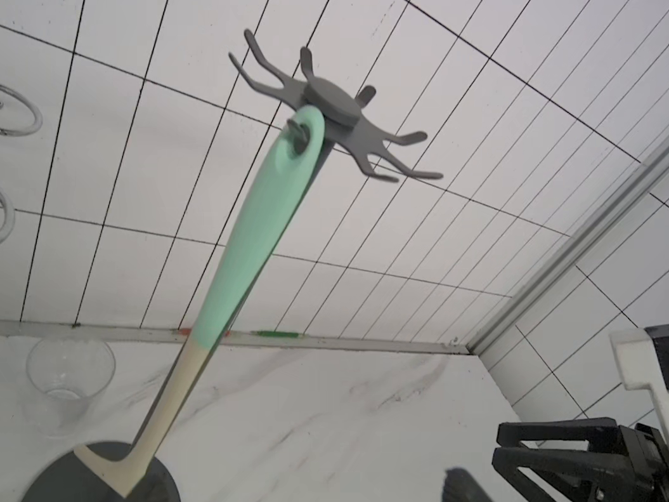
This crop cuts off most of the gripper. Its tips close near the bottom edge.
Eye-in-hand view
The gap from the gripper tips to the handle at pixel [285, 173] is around 10.3 cm.
